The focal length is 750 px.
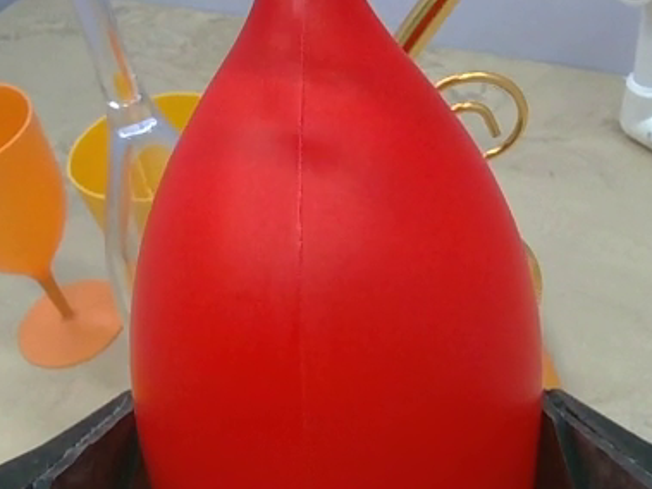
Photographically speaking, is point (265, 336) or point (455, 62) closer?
point (265, 336)

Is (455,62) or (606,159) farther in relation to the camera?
(455,62)

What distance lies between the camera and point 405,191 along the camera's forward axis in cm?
10.1

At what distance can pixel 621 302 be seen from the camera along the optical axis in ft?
1.498

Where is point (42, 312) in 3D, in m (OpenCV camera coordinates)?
(-0.195, 0.047, 0.523)

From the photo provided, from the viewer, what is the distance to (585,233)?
19.75 inches

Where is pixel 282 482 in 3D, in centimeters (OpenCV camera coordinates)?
(-0.6, 3.2, 10.1)

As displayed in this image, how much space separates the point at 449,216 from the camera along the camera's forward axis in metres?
0.105

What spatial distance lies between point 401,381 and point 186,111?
317 millimetres

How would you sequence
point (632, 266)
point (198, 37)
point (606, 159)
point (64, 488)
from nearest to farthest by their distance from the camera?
point (64, 488) → point (632, 266) → point (606, 159) → point (198, 37)

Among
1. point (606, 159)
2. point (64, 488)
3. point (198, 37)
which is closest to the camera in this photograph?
point (64, 488)

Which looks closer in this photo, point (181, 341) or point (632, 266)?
point (181, 341)

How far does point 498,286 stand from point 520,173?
46.4 cm

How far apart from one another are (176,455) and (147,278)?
2.6 cm

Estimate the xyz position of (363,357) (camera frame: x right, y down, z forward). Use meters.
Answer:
(0.005, 0.015, 0.098)

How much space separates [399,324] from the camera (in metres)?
0.099

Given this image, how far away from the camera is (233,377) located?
9.9 centimetres

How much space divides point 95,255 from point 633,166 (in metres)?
0.403

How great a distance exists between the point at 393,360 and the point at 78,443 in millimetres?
45

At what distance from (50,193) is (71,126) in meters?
0.287

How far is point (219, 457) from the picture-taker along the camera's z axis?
0.103 metres

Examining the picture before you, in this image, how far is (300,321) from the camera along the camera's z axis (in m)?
0.097

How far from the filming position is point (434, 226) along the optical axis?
103 millimetres
